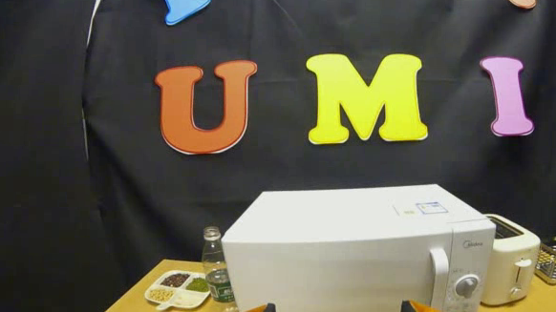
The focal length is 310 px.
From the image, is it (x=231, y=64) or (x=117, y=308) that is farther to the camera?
(x=231, y=64)

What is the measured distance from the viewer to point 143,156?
2.763 feet

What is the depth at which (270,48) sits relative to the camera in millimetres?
826

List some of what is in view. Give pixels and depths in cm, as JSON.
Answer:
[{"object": "microwave", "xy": [350, 260], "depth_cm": 37.0}]

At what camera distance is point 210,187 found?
843 mm

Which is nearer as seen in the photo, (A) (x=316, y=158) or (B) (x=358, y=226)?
(B) (x=358, y=226)

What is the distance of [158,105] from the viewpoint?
0.844 meters

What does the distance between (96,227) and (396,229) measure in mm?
862

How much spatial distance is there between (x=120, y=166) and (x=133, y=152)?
0.065 meters

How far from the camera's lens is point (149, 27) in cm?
83.4

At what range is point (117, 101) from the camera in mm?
832

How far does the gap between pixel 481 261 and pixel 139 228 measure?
0.898m

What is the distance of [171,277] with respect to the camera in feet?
2.196

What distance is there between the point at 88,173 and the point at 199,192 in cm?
37.1

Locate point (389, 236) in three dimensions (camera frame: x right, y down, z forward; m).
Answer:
(0.141, 0.118, 0.362)

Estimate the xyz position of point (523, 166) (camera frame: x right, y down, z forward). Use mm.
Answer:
(743, 25, 716)

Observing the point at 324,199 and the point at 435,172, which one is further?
the point at 435,172

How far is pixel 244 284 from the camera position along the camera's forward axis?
0.400 m
